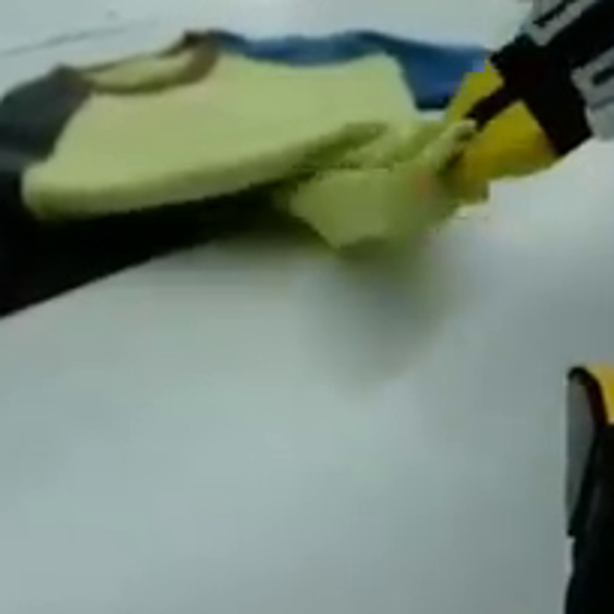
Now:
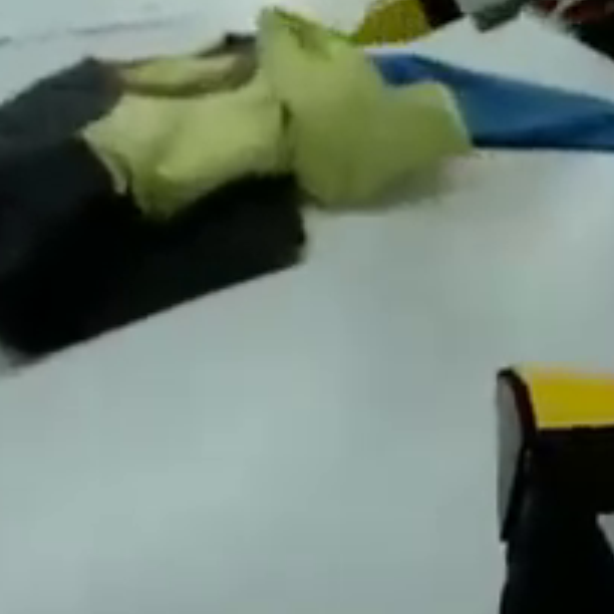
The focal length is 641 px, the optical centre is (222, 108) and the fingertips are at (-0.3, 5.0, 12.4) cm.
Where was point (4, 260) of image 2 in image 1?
out of view
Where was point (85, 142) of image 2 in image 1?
[57, 142]
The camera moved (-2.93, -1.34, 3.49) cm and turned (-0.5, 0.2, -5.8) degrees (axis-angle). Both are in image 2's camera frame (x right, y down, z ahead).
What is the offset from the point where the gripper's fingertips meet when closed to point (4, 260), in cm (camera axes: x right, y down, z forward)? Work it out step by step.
Match in image 1: out of view, so can't triangulate
Estimated depth ≈ 22.9 cm
Right of the camera ≈ -8.3 cm
Down from the camera ≈ 5.8 cm
Offset = (right, down, depth) - fingertips = (-8.3, 5.8, 22.9) - (-0.3, 5.0, 12.4) = (-8.0, 0.8, 10.5) cm
Between the fingers? no
